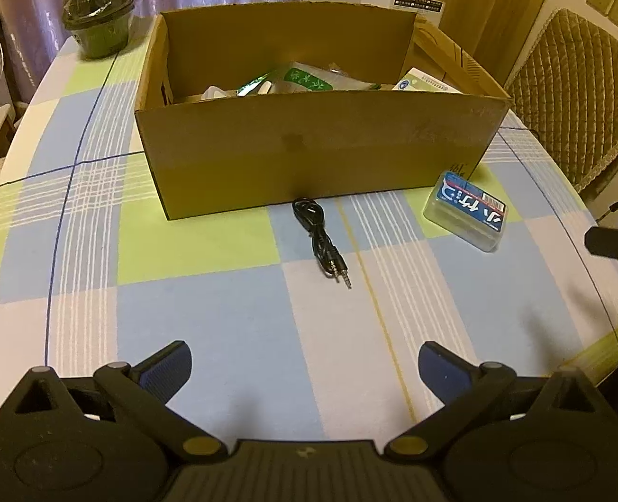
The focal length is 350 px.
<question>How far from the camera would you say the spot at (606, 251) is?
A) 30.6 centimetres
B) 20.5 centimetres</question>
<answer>B</answer>
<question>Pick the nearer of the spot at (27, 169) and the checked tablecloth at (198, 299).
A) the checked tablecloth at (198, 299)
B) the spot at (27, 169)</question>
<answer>A</answer>
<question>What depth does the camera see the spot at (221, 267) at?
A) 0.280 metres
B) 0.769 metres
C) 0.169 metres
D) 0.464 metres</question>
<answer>A</answer>
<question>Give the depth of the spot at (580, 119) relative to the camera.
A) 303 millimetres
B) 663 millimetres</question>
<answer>B</answer>
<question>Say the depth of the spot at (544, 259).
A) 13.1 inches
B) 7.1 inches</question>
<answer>A</answer>
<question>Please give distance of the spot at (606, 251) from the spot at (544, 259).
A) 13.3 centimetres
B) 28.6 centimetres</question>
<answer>A</answer>
